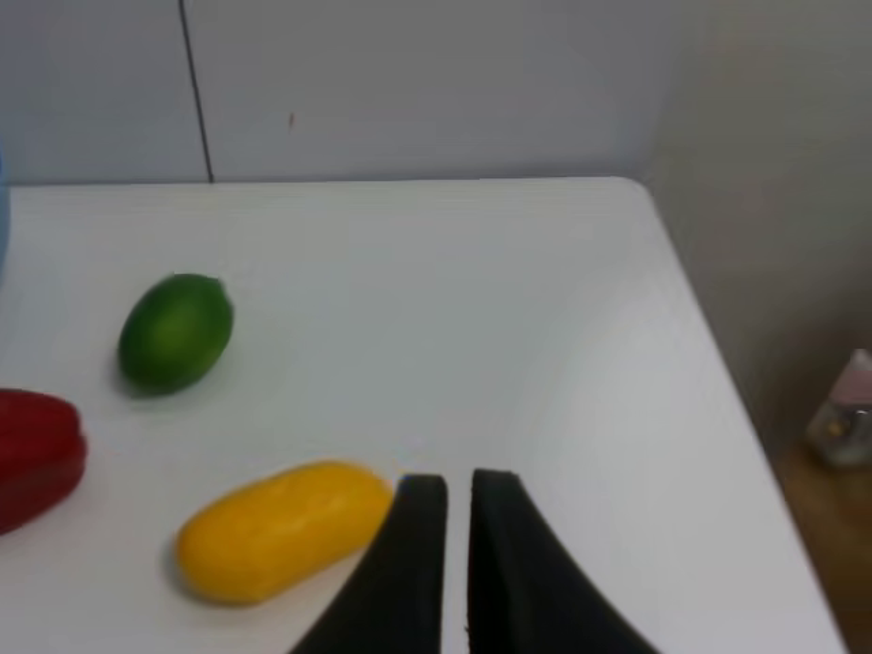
What side-to-side motion aligns the claw with the yellow-orange mango at x=284, y=529? No need to be exact.
8 cm to the left
How much approach distance remains between the fingertips and the yellow-orange mango at x=284, y=529? No need to be exact.
about 24 cm
